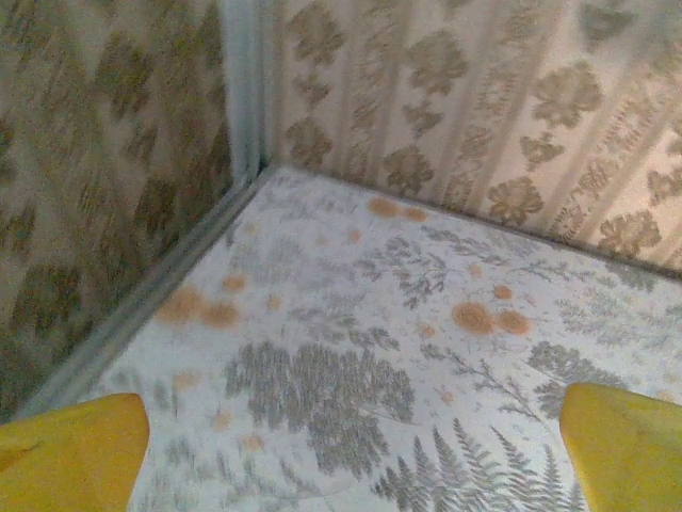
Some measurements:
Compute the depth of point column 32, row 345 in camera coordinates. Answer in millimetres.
In camera coordinates, point column 32, row 345 has a depth of 348mm.
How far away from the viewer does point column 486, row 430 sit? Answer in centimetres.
The camera is separated from point column 486, row 430 by 32.1cm.
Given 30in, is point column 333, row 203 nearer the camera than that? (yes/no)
Yes.
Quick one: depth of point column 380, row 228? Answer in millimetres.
The camera sees point column 380, row 228 at a depth of 474mm.
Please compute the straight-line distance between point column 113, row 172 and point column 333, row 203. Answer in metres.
The estimated distance from point column 333, row 203 to point column 113, row 172 is 0.231m.
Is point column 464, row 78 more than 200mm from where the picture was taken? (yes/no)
Yes.
